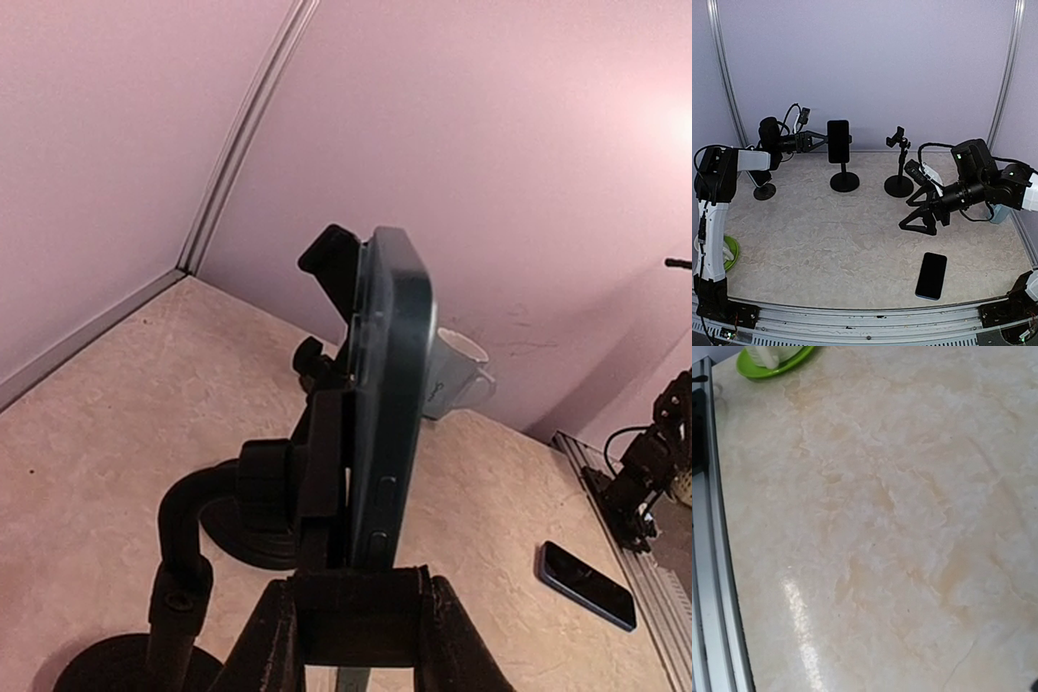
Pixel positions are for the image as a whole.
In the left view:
<question>depth of the white cup at pixel 458,368
In centimetres, please. Digits only.</question>
<answer>66.2</answer>
<question>In three-dimensional space, how far apart are the white cup at pixel 458,368 and pixel 29,453? In centimetres, please. Digits only.</question>
<answer>51.3</answer>
<question>Answer this for the image: pixel 307,146 closer to the camera than pixel 138,568? Reply YES or NO.</question>
<answer>NO.</answer>
<question>Say whether pixel 613,311 is located less than 61 cm from the camera that shot this. Reply YES or NO.</question>
<answer>NO.</answer>
